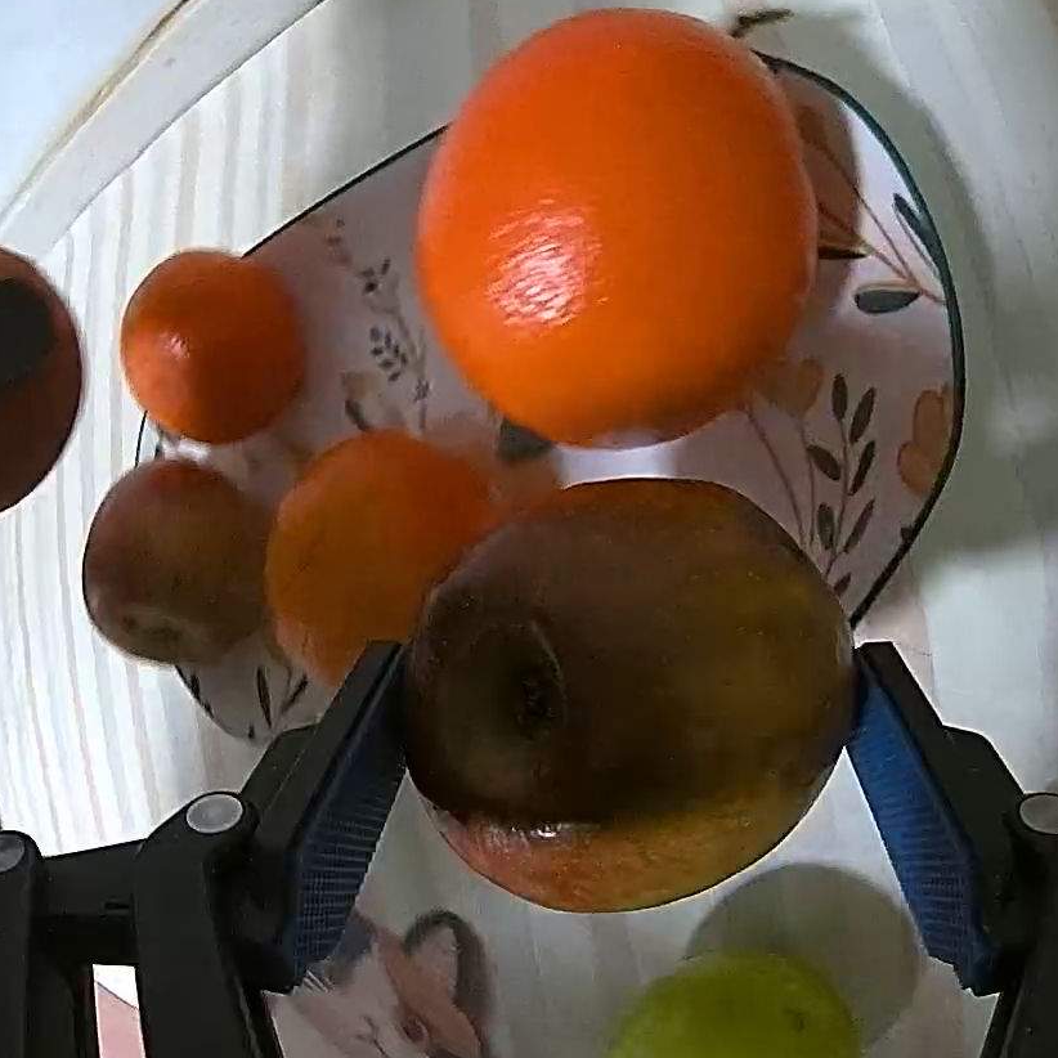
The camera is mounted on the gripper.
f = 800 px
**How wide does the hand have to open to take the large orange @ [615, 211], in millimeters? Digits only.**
70

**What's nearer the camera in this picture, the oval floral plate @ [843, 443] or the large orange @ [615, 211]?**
large orange

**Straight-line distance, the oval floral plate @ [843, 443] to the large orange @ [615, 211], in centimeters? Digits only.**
7.1

